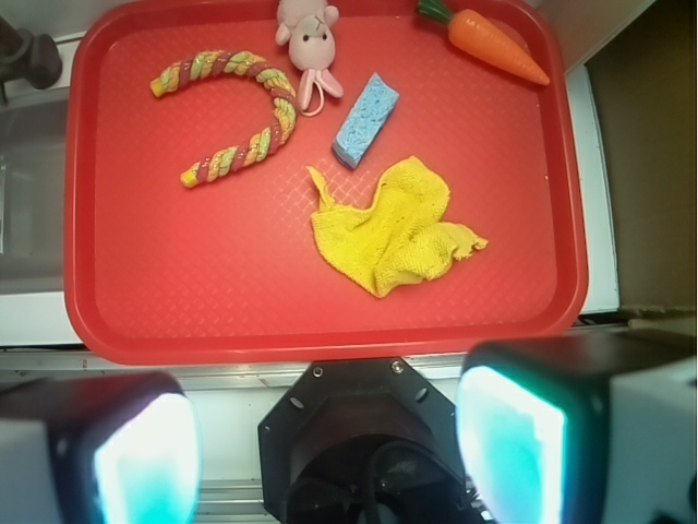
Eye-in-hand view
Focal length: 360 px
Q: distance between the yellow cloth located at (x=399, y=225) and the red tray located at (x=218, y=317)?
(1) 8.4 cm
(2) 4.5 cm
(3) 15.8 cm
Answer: (3) 15.8 cm
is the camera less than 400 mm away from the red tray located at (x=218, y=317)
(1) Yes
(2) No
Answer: (1) Yes
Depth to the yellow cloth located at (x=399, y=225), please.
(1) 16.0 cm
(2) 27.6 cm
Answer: (2) 27.6 cm
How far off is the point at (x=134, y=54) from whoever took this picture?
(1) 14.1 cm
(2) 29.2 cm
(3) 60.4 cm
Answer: (2) 29.2 cm
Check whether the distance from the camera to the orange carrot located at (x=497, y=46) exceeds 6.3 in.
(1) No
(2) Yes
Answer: (2) Yes
